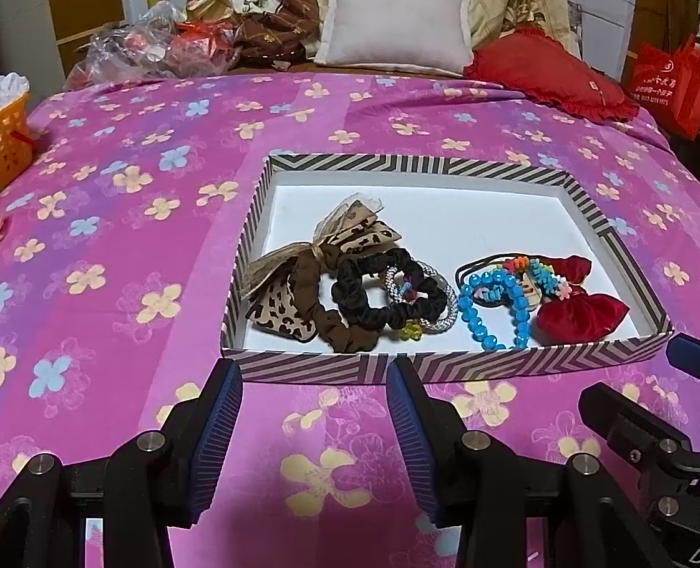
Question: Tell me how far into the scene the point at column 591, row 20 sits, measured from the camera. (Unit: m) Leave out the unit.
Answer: 0.868

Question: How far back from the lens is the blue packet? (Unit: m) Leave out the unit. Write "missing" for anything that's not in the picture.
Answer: missing

